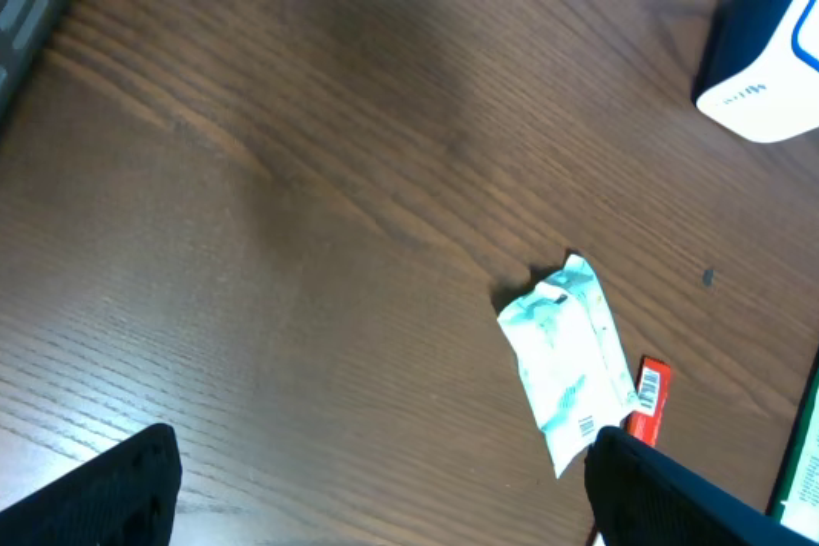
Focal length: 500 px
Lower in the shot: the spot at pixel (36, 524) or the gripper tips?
the spot at pixel (36, 524)
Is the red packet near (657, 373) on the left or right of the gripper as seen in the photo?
right
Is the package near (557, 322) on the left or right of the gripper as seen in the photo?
right
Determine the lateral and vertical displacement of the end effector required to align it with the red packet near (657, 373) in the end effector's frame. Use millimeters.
right 212 mm, down 160 mm
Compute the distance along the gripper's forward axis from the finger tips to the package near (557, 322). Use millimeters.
202 mm
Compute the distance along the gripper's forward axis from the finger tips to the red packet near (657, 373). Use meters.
0.236 m
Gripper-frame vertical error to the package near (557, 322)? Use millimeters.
down 94 mm
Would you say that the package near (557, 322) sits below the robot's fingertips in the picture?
no
